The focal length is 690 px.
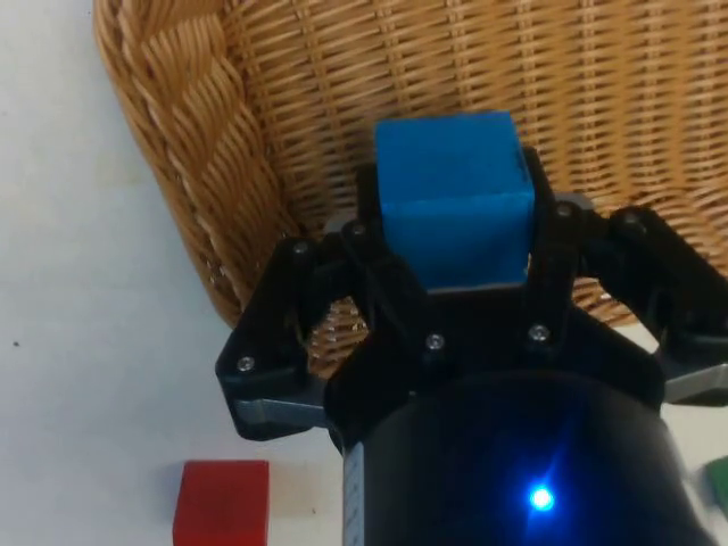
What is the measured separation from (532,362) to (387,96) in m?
0.18

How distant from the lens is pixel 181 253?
330 millimetres

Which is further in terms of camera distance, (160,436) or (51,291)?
(160,436)

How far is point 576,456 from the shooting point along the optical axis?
4.27 inches

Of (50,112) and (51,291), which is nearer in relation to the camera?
(50,112)

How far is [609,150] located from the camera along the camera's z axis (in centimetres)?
30.0

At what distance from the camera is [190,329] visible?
1.167ft

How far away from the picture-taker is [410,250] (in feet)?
0.66

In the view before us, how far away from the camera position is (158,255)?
1.082 feet

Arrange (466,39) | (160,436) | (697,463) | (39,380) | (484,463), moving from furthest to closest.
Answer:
(697,463), (160,436), (39,380), (466,39), (484,463)

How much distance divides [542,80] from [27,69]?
206mm

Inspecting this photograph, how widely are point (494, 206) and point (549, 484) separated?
0.10 metres

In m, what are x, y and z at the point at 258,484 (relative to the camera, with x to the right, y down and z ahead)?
(-0.062, 0.115, 0.401)

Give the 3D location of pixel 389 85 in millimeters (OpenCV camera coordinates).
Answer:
(9, -80, 277)

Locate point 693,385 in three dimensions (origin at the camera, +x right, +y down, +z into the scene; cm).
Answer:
(7.0, 2.1, 15.0)

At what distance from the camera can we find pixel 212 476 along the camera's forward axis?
40.1 cm

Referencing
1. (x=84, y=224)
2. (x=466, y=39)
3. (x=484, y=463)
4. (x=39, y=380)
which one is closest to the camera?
(x=484, y=463)

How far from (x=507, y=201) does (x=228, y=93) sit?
128 millimetres

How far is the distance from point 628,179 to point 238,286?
0.18m

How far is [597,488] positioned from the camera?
10.4 centimetres

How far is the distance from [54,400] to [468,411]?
321 millimetres

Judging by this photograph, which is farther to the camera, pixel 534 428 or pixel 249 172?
pixel 249 172

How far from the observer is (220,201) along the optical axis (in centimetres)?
25.9
